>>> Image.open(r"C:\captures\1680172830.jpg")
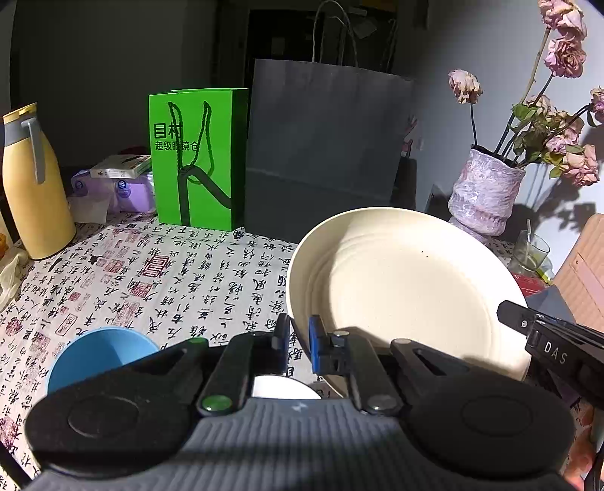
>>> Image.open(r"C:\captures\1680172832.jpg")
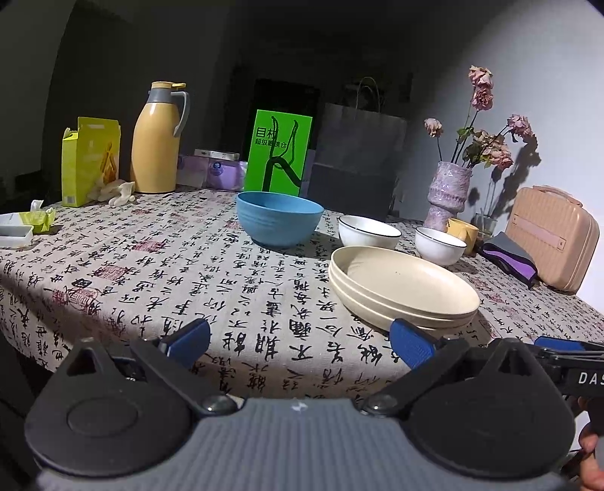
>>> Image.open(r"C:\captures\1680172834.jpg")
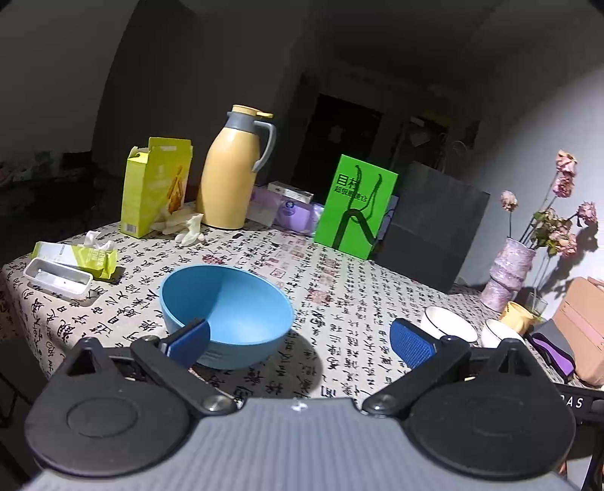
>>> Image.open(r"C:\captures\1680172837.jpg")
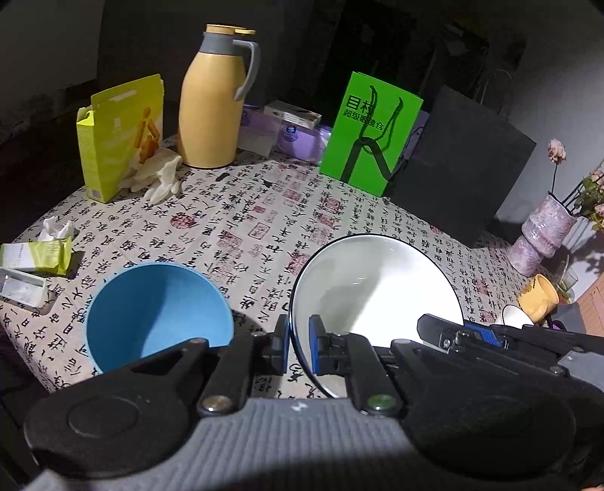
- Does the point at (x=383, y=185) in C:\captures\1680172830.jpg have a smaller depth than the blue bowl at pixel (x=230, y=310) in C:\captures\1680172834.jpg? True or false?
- false
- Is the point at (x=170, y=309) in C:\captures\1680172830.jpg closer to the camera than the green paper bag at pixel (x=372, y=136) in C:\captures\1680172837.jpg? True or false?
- true
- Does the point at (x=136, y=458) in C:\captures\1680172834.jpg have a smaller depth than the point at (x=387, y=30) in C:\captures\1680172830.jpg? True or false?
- true
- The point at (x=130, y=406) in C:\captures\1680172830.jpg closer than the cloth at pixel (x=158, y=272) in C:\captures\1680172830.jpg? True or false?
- true
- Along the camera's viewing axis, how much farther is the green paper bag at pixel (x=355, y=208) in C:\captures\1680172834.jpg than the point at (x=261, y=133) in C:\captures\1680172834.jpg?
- 13.6 centimetres
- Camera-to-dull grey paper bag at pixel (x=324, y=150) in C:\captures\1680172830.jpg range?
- 43.6 centimetres
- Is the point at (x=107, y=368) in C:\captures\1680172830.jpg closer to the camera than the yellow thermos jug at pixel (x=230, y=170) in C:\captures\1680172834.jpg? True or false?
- true
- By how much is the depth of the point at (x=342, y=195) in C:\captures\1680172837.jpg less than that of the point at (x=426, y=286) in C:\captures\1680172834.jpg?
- 15.6 centimetres
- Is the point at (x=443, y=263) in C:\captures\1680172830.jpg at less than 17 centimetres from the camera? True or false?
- false
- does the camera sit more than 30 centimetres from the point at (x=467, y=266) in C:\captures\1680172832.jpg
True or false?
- true
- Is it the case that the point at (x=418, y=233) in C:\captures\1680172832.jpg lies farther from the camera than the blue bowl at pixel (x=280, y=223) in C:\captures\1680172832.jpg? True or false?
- true
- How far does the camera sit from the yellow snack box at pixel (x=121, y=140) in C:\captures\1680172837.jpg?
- 40.5 centimetres
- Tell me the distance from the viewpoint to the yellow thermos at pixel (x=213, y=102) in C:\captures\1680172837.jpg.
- 48.6 centimetres
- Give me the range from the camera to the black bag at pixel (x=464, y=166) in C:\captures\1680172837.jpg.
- 56.1 centimetres
